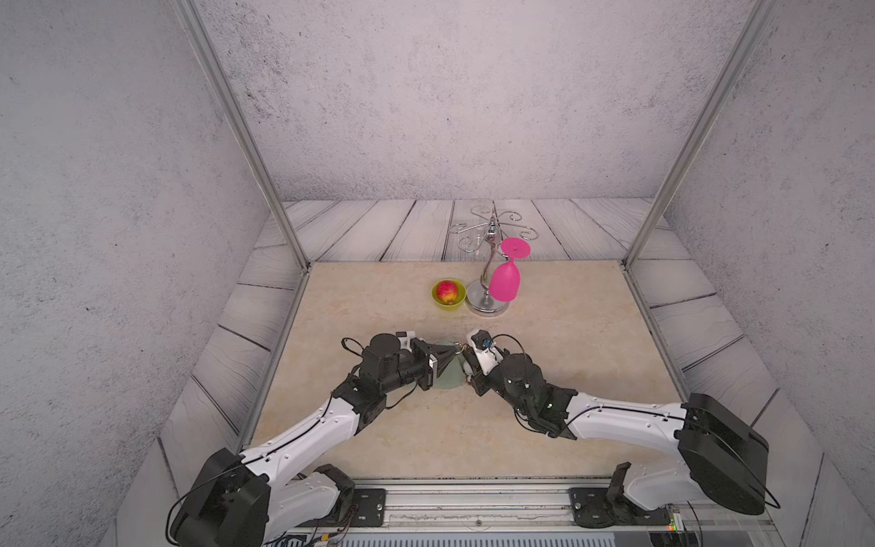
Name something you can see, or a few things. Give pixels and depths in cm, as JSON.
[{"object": "silver metal glass rack", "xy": [491, 224], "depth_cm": 90.6}, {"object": "pink plastic wine glass", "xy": [505, 279], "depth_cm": 91.1}]
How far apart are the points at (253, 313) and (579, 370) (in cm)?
92.8
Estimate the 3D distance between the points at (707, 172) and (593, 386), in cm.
63.4
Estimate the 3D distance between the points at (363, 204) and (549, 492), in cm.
93.4
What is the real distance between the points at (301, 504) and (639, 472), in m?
0.581
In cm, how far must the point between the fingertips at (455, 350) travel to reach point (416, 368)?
11.8
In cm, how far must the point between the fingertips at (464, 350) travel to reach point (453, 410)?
19.2
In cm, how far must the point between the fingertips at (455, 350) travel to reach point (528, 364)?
20.8
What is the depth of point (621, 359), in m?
0.984
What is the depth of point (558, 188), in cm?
105.2
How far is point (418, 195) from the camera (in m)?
1.070
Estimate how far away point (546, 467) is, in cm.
80.7
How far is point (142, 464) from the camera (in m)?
0.615
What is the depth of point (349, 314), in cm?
109.9
